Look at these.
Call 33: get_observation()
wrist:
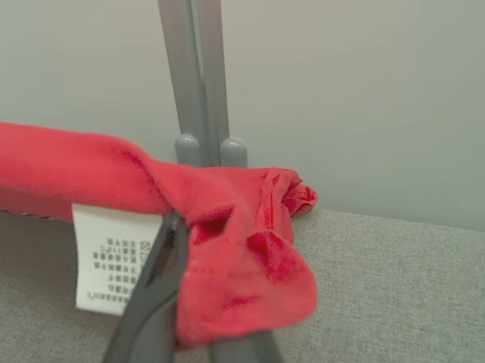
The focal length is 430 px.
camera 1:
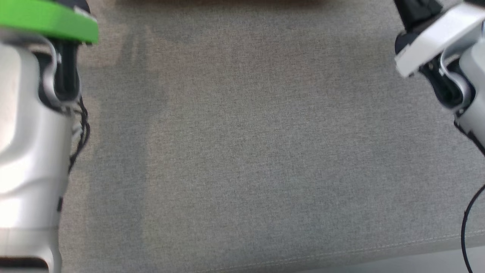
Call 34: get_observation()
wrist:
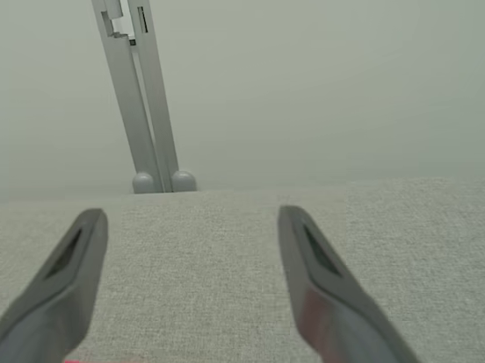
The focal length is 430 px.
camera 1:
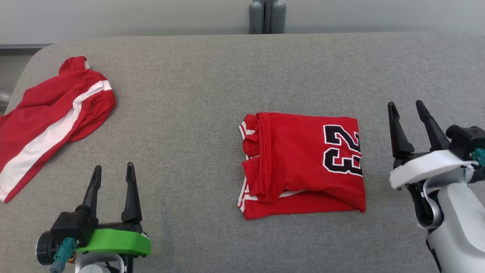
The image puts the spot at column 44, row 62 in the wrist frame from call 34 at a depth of 62.8 cm.
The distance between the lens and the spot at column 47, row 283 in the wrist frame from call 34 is 7.8 cm.
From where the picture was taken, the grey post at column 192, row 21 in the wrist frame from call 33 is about 52.3 cm away.
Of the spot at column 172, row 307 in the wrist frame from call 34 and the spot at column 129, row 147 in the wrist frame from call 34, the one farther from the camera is the spot at column 129, row 147 in the wrist frame from call 34.
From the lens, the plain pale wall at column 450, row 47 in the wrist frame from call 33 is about 46.8 cm away.
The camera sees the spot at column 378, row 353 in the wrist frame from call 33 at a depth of 22.3 cm.
